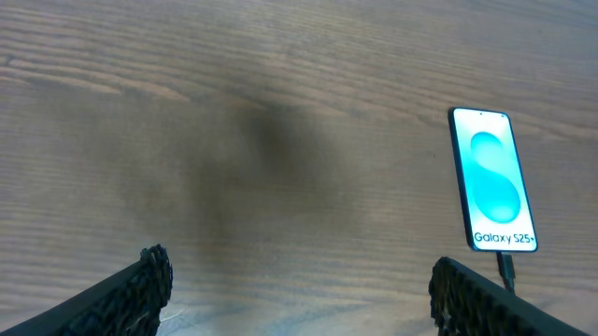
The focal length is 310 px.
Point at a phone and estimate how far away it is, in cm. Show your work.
Location: (495, 204)
Endpoints: (480, 110), (504, 250)
Size in pixels = √((504 - 480)² + (250 - 110)²) = 142 px
True size ≈ 15.6 cm
Depth = focal length × true size / size in pixels = 310 × 15.6 / 142 = 34.1 cm
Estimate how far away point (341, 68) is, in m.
0.340
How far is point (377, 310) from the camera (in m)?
0.265
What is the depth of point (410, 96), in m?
0.346
